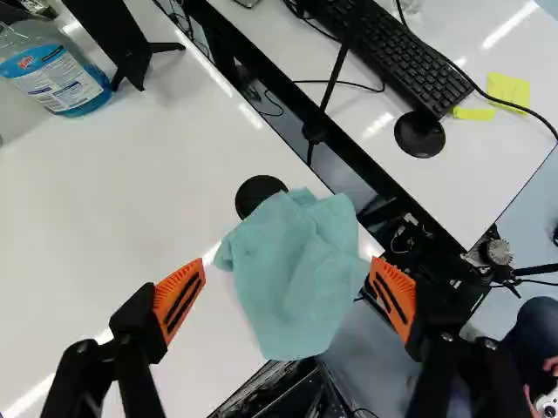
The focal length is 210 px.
To pick up the towel, how wide is it across?
1. 9 cm
2. 18 cm
Answer:
2
Report the depth value at the towel.
1. 57 cm
2. 13 cm
3. 6 cm
4. 28 cm
Answer:
4
What's the z-distance of the round black disc from the camera?
1. 50 cm
2. 33 cm
Answer:
2
